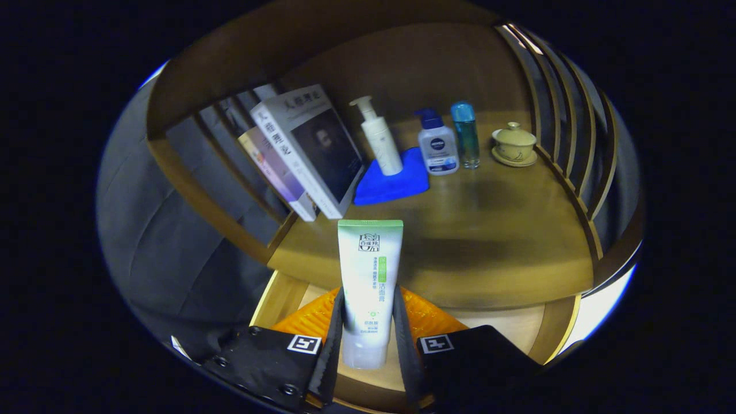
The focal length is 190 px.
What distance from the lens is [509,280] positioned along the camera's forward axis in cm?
15.4

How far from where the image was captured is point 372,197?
0.334 metres

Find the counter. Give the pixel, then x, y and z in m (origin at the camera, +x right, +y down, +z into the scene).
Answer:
(489, 229), at (0.154, 0.023, 0.213)

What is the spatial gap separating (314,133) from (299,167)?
0.074 meters

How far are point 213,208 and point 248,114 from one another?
0.757ft

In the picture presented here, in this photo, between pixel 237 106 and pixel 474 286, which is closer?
pixel 474 286

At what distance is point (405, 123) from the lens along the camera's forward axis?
0.358 m

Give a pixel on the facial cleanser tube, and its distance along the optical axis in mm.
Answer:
(370,287), 115 mm

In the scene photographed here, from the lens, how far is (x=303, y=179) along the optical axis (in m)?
0.285

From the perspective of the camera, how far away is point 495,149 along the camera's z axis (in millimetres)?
287

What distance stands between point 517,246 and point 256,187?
447mm

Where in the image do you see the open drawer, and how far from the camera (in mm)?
[287, 293], 337 mm

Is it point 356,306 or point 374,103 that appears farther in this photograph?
point 374,103

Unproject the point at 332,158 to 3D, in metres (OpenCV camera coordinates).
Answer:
(-0.071, -0.114, 0.318)

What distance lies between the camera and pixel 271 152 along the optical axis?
0.273m

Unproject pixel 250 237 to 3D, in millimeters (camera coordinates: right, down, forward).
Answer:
(-229, 48, 299)

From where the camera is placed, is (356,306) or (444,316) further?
(356,306)

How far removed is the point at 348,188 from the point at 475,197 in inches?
8.93

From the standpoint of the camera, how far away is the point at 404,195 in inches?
12.59

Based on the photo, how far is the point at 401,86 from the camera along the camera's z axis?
0.288 m
